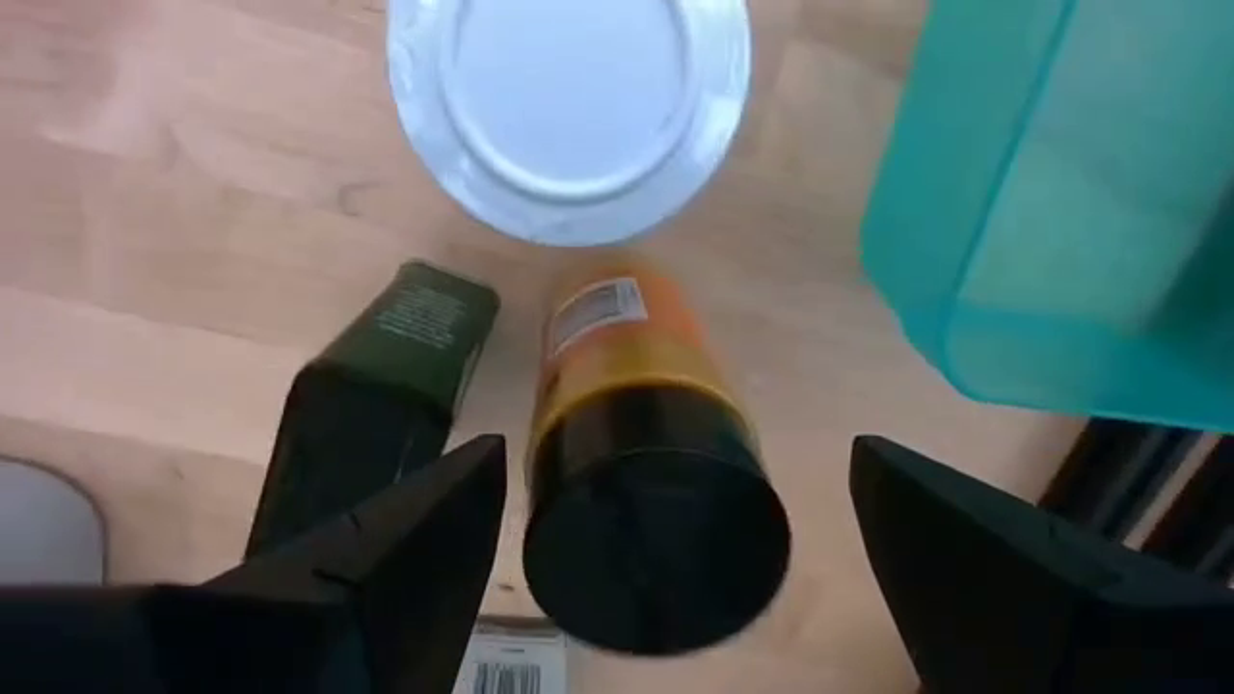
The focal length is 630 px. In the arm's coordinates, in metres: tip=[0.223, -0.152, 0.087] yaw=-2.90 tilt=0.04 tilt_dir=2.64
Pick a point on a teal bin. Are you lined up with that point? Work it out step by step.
Teal bin: pixel (1047, 230)
Going straight down, the gripper lands at: (680, 455)
Offset right in the picture ~ 0.128 m
Offset up in the picture ~ 0.020 m
Picture right, in the arm's axes = (cos(yaw), sin(yaw)) = (cos(-2.90), sin(-2.90)) = (-0.971, -0.239)
Picture up, in the arm's axes = (-sin(yaw), cos(yaw)) = (0.239, -0.971)
Move = offset right * picture right + offset up * picture up = 0.128 * (-0.971, -0.239) + 0.020 * (0.239, -0.971) = (-0.120, -0.050) m
Goal = tip + move = (0.223, -0.152) + (-0.120, -0.050) = (0.103, -0.202) m
Distance to move = sqrt((-0.120)**2 + (-0.050)**2) = 0.130 m
Lined up (within 0.02 m)? 0.130 >= 0.02, so no
